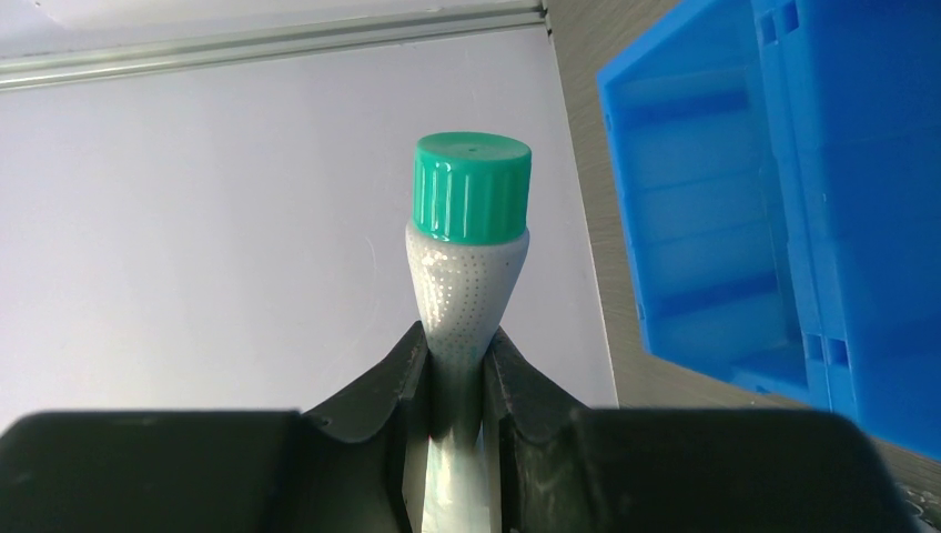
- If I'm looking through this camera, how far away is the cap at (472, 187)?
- 98 millimetres
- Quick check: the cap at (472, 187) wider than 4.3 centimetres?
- no
